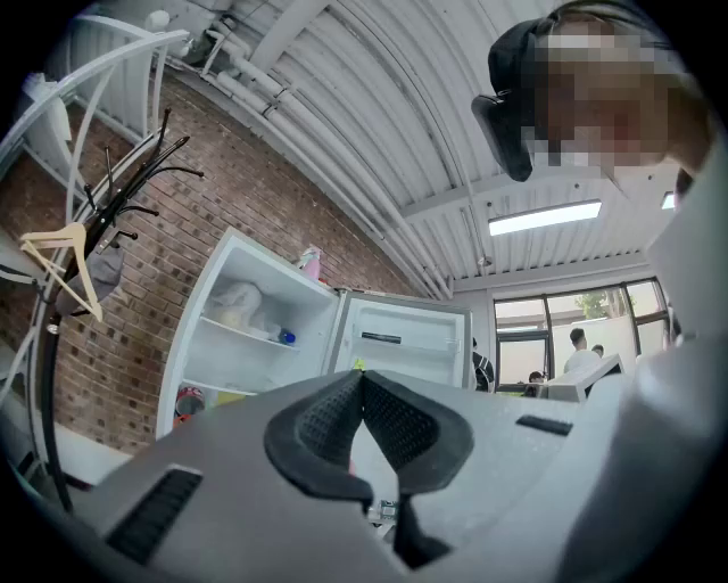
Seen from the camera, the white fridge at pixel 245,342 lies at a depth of 746 millimeters.
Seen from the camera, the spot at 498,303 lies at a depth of 2673 millimeters.
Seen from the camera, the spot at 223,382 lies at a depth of 630 millimeters.
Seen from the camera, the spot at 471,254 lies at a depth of 2328 millimeters.
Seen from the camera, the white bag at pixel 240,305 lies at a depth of 612 millimeters.
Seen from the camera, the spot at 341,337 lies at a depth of 588 millimeters.
